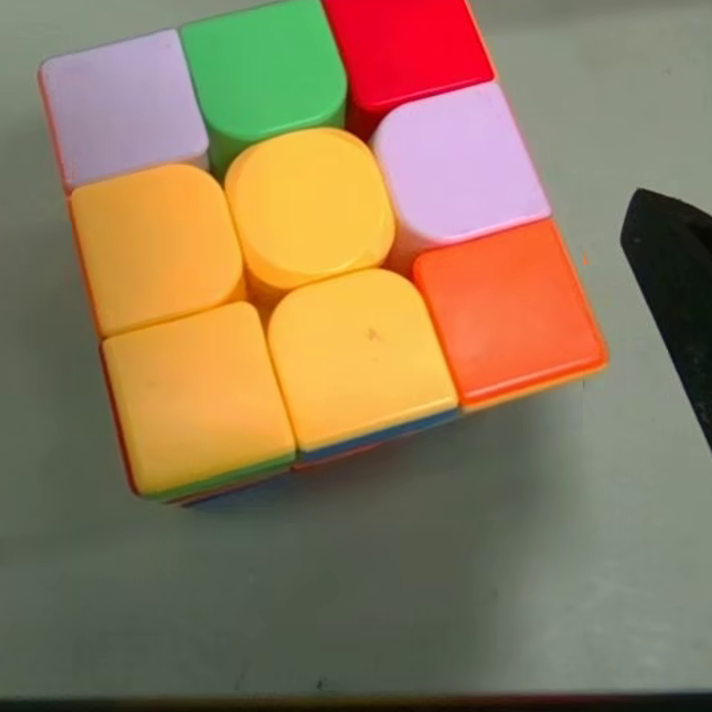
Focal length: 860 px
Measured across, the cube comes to 1.9 cm.
